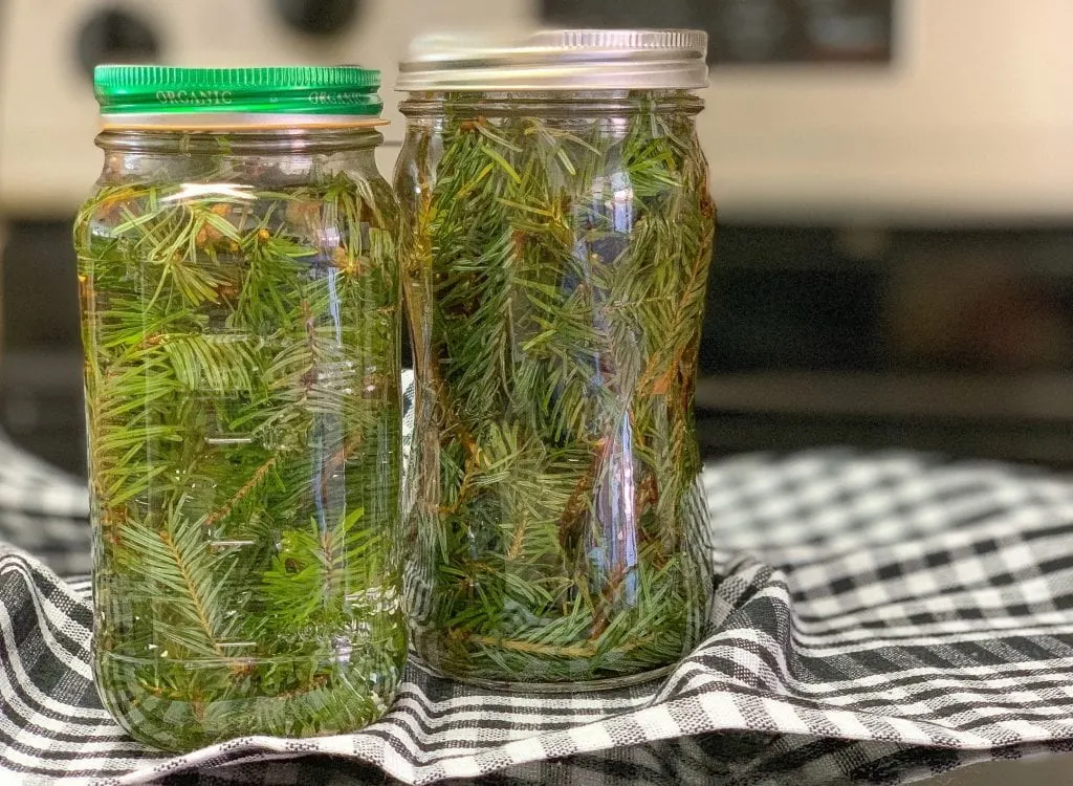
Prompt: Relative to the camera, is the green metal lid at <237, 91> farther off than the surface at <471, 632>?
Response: No

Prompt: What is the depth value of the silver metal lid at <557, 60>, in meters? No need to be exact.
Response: Looks like 0.47 m.

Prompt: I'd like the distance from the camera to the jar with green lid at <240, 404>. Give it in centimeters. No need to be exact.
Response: The jar with green lid at <240, 404> sits about 45 cm away.

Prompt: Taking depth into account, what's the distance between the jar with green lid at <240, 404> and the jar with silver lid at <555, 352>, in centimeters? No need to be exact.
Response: Looks like 9 cm.

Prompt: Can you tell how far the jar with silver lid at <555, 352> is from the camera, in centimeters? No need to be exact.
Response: Looks like 49 cm.

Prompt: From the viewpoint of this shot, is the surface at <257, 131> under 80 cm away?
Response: Yes

